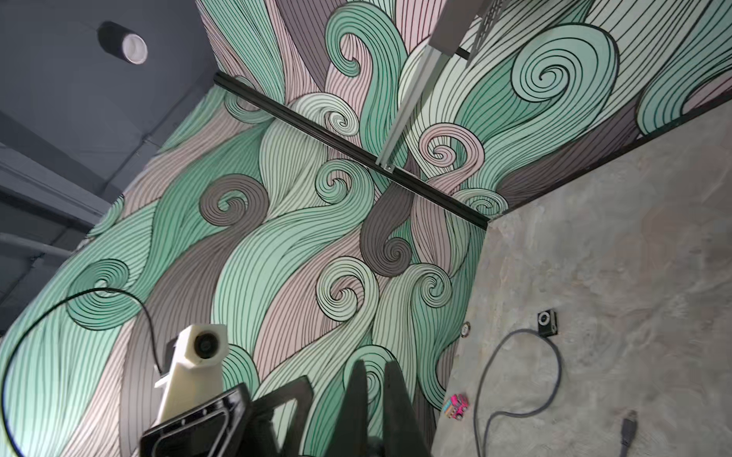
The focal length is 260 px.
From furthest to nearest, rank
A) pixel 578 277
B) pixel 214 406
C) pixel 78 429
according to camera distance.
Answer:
pixel 78 429 > pixel 578 277 > pixel 214 406

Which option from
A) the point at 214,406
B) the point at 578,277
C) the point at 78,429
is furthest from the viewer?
the point at 78,429

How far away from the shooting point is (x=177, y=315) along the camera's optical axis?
0.630 meters

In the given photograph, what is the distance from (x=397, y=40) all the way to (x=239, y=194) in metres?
0.535

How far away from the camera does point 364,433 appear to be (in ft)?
0.225

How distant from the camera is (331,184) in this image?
0.797 m

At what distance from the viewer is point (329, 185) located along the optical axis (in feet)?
2.605

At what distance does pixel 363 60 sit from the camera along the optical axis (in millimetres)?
572

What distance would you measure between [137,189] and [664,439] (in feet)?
3.403

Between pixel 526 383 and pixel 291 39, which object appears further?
pixel 291 39

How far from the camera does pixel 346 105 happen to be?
0.706 m

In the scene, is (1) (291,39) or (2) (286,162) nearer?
(1) (291,39)

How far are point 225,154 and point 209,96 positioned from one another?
0.634 ft

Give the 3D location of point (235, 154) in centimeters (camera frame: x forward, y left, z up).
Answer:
(76.5, 37.6, 20.1)

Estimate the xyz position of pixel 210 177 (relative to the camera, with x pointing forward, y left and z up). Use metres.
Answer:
(0.734, 0.429, 0.133)

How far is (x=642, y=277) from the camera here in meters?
0.344

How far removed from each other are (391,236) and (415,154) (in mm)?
235

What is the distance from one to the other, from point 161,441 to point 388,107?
0.656 meters

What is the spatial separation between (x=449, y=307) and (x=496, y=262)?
182 mm

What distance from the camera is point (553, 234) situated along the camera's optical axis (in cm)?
53.2

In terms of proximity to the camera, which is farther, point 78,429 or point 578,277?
point 78,429

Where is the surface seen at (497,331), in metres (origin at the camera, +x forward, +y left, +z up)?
(0.560, -0.285, -0.208)

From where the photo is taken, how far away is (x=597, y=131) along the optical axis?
48.1 cm
